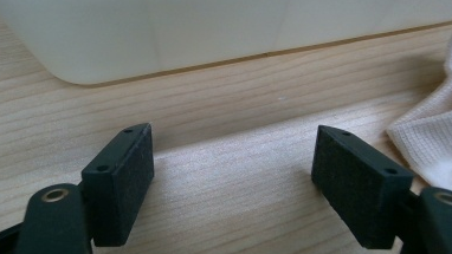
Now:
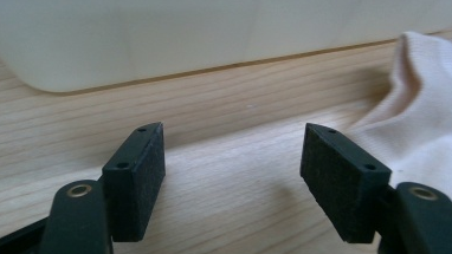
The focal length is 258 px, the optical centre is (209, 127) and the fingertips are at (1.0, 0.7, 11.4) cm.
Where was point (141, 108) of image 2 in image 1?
[167, 100]
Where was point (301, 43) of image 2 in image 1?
[338, 29]
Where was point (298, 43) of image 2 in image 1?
[335, 29]
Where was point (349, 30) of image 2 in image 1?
[395, 13]
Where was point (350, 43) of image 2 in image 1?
[395, 28]
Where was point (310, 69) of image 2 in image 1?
[347, 57]
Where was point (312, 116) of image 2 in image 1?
[350, 109]
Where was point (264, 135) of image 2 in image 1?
[296, 129]
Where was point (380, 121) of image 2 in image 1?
[430, 116]
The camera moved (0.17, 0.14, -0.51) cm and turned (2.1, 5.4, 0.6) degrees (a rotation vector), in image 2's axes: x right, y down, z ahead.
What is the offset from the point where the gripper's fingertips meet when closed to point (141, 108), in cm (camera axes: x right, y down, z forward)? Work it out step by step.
Same point in image 1: (167, 100)
Lens distortion: small
With the camera's turn undone = (167, 100) rotated by (-2.1, -5.4, -0.6) degrees = (142, 110)
Parallax in y = 110 − 108 = 2 px, too small to triangulate
Estimated depth ≈ 12.7 cm
Right of the camera = (x − centre x) × depth ÷ focal length = (141 − 209) × 12.7 ÷ 258 = -3.3 cm
Down from the camera = (y − centre y) × depth ÷ focal length = (108 − 127) × 12.7 ÷ 258 = -0.9 cm
From the fingertips = (right, down, depth) − fingertips = (-3.3, -0.9, 12.7) − (1.0, 0.7, 11.4) = (-4.3, -1.6, 1.3) cm
Between the fingers? no
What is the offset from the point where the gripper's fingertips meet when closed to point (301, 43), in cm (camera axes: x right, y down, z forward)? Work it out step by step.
Same point in image 1: (338, 29)
Lens distortion: small
With the camera's turn undone = (338, 29) rotated by (-2.1, -5.4, -0.6) degrees = (307, 42)
Parallax in x = 307 − 301 = 6 px, too small to triangulate
Estimated depth ≈ 14.3 cm
Right of the camera = (x − centre x) × depth ÷ focal length = (301 − 209) × 14.3 ÷ 258 = 5.1 cm
Down from the camera = (y − centre y) × depth ÷ focal length = (43 − 127) × 14.3 ÷ 258 = -4.7 cm
From the fingertips = (right, down, depth) − fingertips = (5.1, -4.7, 14.3) − (1.0, 0.7, 11.4) = (4.1, -5.4, 2.9) cm
Between the fingers? no
